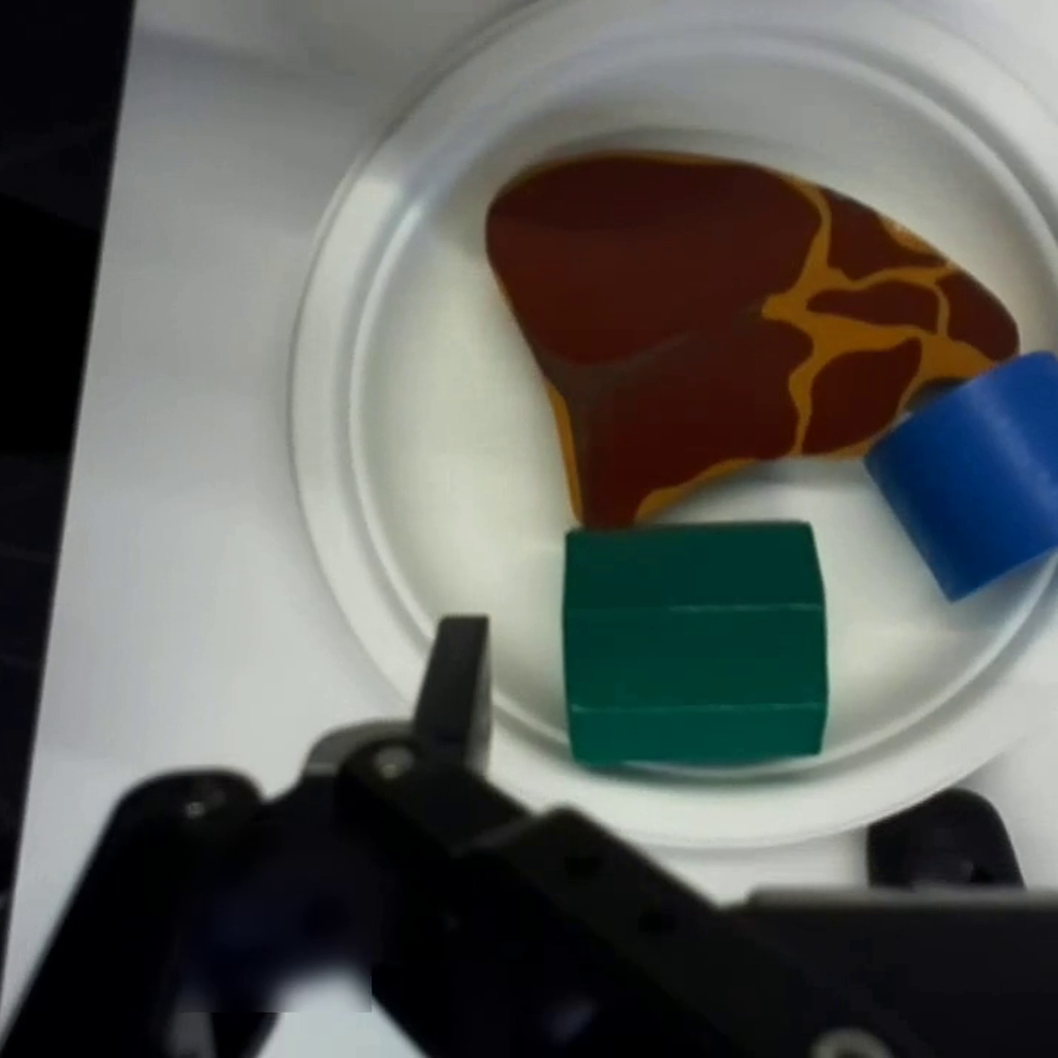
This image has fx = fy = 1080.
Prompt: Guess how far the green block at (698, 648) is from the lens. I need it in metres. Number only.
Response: 0.165

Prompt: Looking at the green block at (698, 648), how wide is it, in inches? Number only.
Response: 1.6

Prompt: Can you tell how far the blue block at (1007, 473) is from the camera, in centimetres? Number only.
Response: 17.0

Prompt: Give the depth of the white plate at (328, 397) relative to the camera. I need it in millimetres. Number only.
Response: 196

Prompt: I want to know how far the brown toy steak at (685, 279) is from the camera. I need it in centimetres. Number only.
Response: 18.6

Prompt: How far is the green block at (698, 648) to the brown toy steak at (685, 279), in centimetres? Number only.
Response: 6.5

